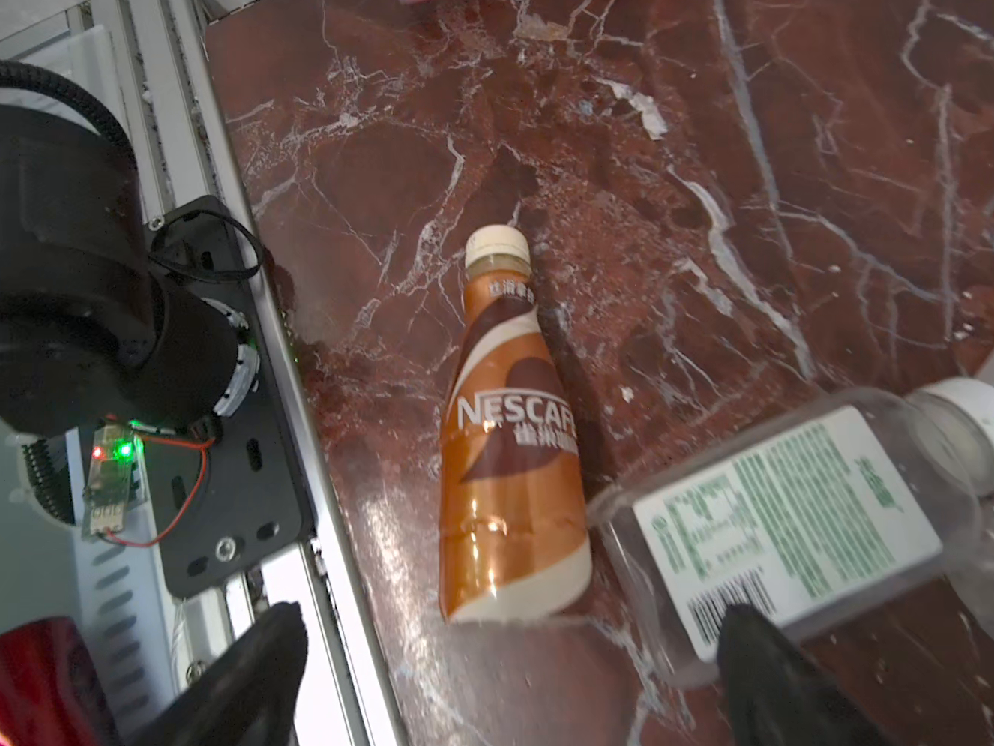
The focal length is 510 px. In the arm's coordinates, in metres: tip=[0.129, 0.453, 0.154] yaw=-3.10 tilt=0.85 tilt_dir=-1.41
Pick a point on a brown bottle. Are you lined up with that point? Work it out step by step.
Brown bottle: at (516, 565)
Going straight down, the gripper lands at: (532, 593)
Gap right in the picture ≈ -0.005 m
Gap up in the picture ≈ 0.008 m
Picture right, in the arm's axes = (cos(yaw), sin(yaw)) = (cos(-3.10), sin(-3.10)) = (-0.999, -0.042)
Picture up, in the arm's axes = (-sin(yaw), cos(yaw)) = (0.042, -0.999)
Move = gap right × picture right + gap up × picture up = -0.005 × (-0.999, -0.042) + 0.008 × (0.042, -0.999) = (0.005, -0.008) m
Goal = tip + move = (0.129, 0.453) + (0.005, -0.008) = (0.134, 0.445) m
Distance to move = √(0.005² + (-0.008)²) = 0.009 m
Lined up (within 0.02 m)? 0.009 < 0.02, so yes
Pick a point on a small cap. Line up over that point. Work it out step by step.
Small cap: at (991, 409)
Going straight down, the gripper lands at: (532, 593)
Gap right in the picture ≈ 0.169 m
Gap up in the picture ≈ 0.056 m
Picture right, in the arm's axes = (cos(yaw), sin(yaw)) = (cos(-3.10), sin(-3.10)) = (-0.999, -0.042)
Picture up, in the arm's axes = (-sin(yaw), cos(yaw)) = (0.042, -0.999)
Move = gap right × picture right + gap up × picture up = 0.169 × (-0.999, -0.042) + 0.056 × (0.042, -0.999) = (-0.166, -0.063) m
Goal = tip + move = (0.129, 0.453) + (-0.166, -0.063) = (-0.037, 0.390) m
Distance to move = √((-0.166)² + (-0.063)²) = 0.178 m
Already lined up (within 0.02 m)? 0.178 ≥ 0.02, so no
